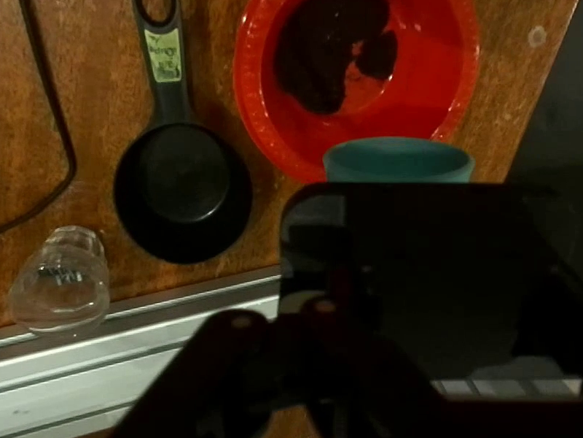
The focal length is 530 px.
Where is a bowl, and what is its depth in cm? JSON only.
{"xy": [409, 104], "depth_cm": 35.4}
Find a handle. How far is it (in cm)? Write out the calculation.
Position in the image: (159, 33)
Endpoints: (141, 46), (183, 41)
Span in the image = √((183 - 141)² + (46 - 41)²) = 42 px
True span ≈ 2.1 cm
Depth = focal length · true span / span in the image = 530 · 2.1 / 42 = 26.5 cm
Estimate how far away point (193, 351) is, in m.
0.106
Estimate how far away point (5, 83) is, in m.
0.298
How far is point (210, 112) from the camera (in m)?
0.339
